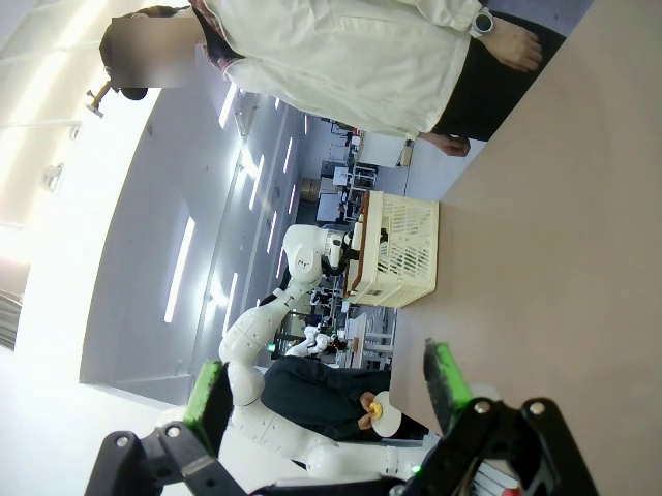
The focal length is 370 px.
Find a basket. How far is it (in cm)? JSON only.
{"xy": [396, 271], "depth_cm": 92.2}
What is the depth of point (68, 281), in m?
2.08
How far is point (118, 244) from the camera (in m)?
2.45
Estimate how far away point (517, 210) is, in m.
0.56
